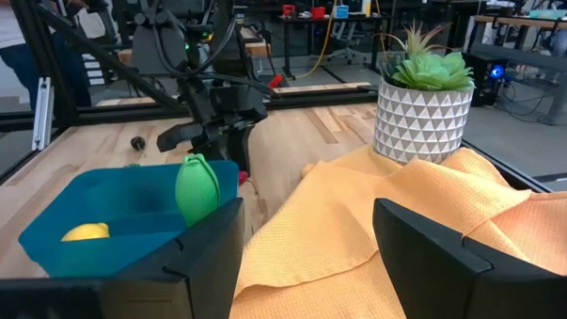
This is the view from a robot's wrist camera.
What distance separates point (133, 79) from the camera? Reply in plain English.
65.4 centimetres.
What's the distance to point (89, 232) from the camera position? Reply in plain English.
Approximately 27.8 centimetres.
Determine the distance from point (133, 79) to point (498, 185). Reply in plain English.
Best guess: 67.7 centimetres.
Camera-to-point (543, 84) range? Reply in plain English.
Estimated at 311.6 centimetres.
